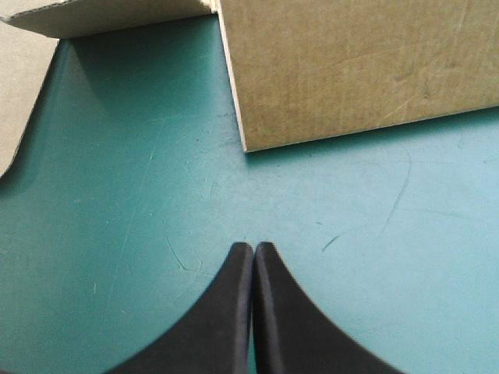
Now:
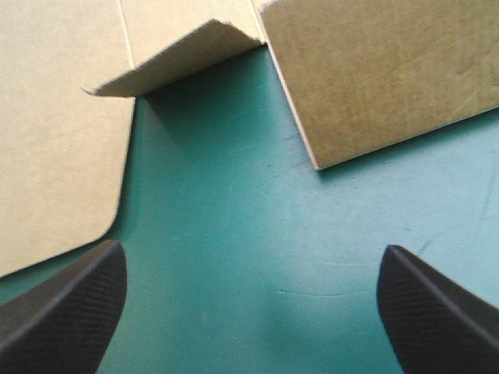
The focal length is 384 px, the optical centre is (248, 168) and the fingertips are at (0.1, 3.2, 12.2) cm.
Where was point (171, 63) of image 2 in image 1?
[107, 8]
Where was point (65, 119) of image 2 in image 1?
out of view
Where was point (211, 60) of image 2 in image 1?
[155, 16]
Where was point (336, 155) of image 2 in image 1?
[267, 140]
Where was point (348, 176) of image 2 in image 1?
[273, 163]
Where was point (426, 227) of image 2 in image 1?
[336, 223]
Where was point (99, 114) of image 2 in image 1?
[13, 50]
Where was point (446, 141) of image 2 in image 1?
[371, 144]
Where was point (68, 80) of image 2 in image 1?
out of view
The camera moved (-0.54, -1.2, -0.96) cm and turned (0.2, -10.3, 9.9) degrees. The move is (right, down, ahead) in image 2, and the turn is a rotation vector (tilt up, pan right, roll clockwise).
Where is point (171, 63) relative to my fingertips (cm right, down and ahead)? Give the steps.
In image 1: (107, 8)
Lens distortion: small
Without the rotation = (107, 8) rotated by (-0.2, 10.3, -9.9) degrees = (158, 37)
Parallax in y = 37 - 63 = -26 px
Pixels from centre = 37 - 168 = -131 px
Depth = (focal length · move down - pixels from centre · move ahead) / parallax = (384 · (-1.2) - (-131) · (-0.96)) / (-26) = (-460.8 - 125.76) / (-26) = -586.56 / (-26) = 22.6 cm
Right of the camera = (x - centre x) · depth / focal length = (171 - 248) · 22.6 / 384 = -4.5 cm
Down from the camera = (y - centre y) · depth / focal length = (63 - 168) · 22.6 / 384 = -6.2 cm
Offset = (right, down, depth) - fingertips = (-4.5, -6.2, 22.6) - (0.1, 3.2, 12.2) = (-4.6, -9.4, 10.4) cm
If I closed now, would that point be between the fingertips? no
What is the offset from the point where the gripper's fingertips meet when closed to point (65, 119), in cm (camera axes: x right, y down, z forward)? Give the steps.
In image 1: out of view, so can't triangulate
Depth ≈ 29.2 cm
Right of the camera ≈ -13.7 cm
Down from the camera ≈ -3.7 cm
Offset = (right, down, depth) - fingertips = (-13.7, -3.7, 29.2) - (0.1, 3.2, 12.2) = (-13.8, -6.9, 17.0) cm
If I closed now, would that point be between the fingertips? no
